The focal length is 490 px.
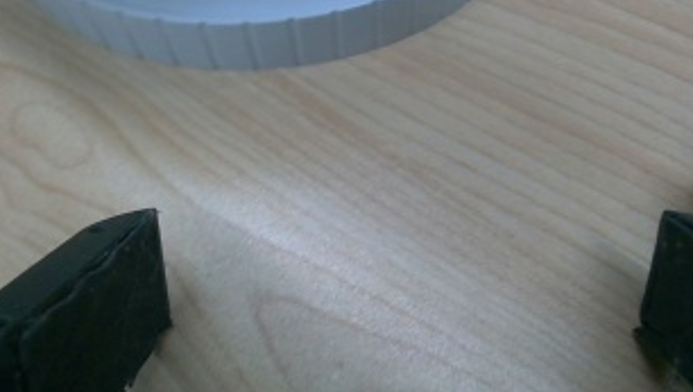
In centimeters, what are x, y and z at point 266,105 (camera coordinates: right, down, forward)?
(-1.9, -2.2, 11.8)

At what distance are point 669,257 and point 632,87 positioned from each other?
2.33 inches

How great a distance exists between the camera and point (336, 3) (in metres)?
0.113

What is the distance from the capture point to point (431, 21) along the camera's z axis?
0.126 meters

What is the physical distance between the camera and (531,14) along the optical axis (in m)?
0.129

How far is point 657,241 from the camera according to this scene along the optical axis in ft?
0.253

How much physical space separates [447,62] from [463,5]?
0.066ft

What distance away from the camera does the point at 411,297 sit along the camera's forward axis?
96 millimetres

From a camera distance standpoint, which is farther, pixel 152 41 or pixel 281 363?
pixel 152 41

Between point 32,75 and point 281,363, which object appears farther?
point 32,75

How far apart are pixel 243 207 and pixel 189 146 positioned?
21mm

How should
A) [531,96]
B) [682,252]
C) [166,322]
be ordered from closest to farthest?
[682,252] < [166,322] < [531,96]

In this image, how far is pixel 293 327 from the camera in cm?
9.4

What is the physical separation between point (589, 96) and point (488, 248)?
1.91 inches

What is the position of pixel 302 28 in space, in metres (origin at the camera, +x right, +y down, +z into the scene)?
(-0.010, -0.039, 0.113)

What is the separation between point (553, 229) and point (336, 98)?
0.057 metres

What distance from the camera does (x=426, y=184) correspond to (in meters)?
0.107

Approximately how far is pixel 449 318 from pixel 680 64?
89 millimetres

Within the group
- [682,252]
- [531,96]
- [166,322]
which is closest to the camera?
[682,252]

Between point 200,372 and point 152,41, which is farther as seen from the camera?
point 152,41

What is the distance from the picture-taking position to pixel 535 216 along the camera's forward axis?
0.103m

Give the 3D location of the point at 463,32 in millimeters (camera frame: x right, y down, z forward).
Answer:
(30, -42, 127)

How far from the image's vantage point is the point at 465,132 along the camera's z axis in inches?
4.45
